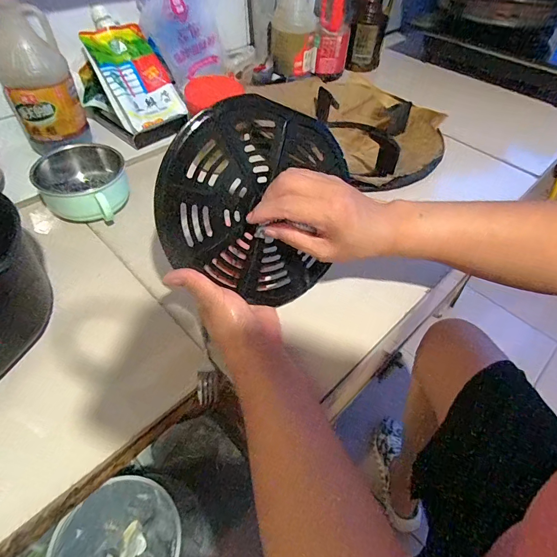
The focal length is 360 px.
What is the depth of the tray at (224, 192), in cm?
34.8
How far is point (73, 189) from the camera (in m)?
0.43
